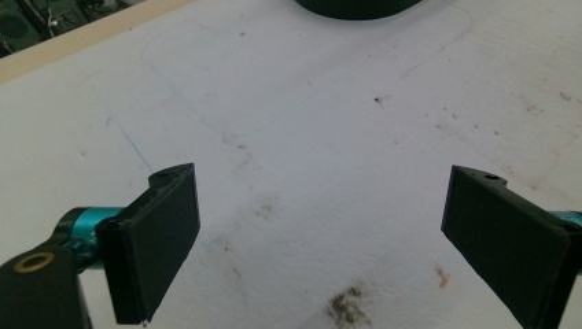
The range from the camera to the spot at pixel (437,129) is 22.0 cm.
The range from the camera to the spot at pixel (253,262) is 17.2 cm.
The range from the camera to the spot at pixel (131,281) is 6.5 cm.
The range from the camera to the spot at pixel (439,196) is 19.0 cm.
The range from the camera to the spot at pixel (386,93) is 24.2 cm.
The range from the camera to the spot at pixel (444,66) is 25.8 cm.
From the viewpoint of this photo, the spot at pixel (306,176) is 20.2 cm away.
